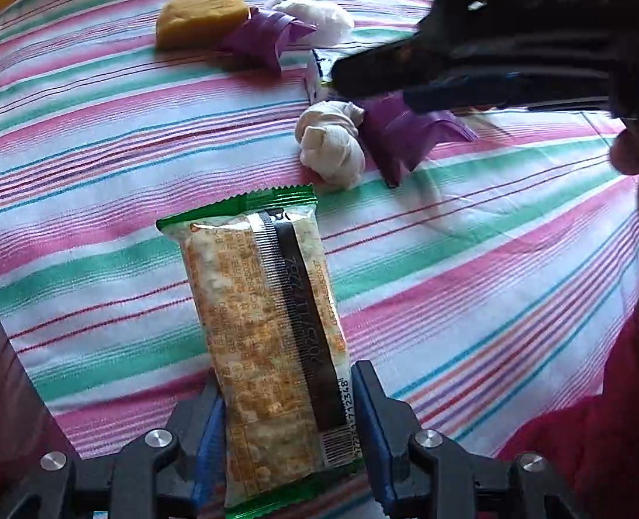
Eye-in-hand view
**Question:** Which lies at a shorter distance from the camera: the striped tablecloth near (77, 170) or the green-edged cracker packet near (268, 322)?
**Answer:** The green-edged cracker packet

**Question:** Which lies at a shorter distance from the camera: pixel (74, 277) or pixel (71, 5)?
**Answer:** Pixel (74, 277)

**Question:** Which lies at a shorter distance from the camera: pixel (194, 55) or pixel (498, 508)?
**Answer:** Pixel (498, 508)

